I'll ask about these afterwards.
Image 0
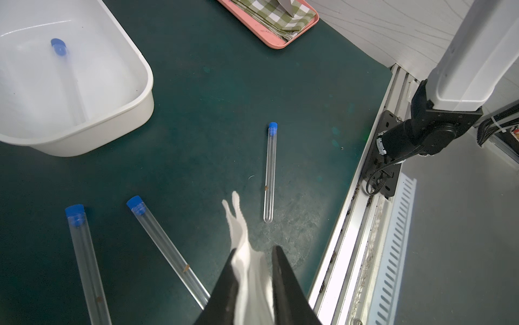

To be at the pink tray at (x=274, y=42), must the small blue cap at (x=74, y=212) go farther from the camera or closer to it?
farther
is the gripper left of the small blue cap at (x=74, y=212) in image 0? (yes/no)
no
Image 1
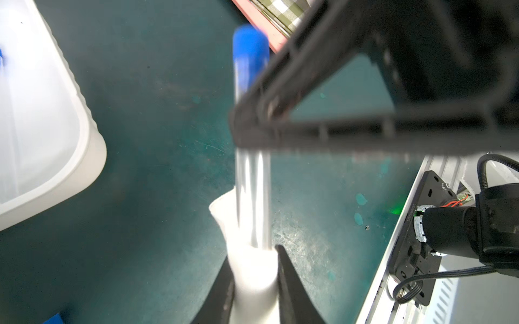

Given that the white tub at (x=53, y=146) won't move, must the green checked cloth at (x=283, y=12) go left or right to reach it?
left
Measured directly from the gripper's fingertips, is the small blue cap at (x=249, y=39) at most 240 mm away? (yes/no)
yes
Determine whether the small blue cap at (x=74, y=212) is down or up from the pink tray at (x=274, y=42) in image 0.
down
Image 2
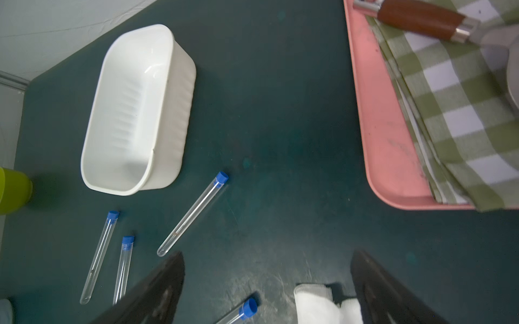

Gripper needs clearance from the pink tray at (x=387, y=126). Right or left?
left
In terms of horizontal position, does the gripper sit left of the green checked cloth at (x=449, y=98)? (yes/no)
yes
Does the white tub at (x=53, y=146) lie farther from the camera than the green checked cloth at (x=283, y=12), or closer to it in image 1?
closer
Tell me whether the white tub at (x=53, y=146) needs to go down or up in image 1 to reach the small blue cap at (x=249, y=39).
up
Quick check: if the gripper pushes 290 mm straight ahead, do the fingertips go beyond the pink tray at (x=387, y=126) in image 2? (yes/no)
yes
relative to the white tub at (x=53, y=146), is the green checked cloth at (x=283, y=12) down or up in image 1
up
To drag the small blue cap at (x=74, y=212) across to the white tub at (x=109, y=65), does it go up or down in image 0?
up
